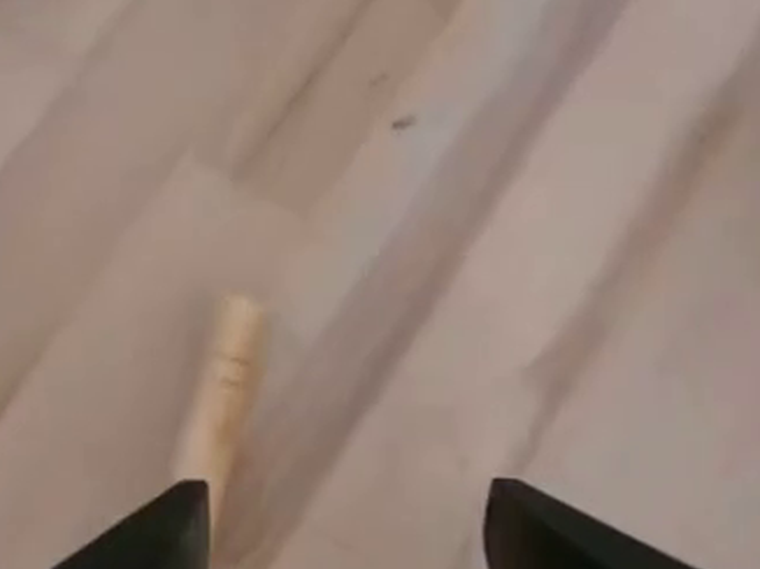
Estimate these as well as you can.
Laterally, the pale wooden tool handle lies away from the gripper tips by 23 millimetres left.
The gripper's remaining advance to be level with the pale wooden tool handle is 116 millimetres.
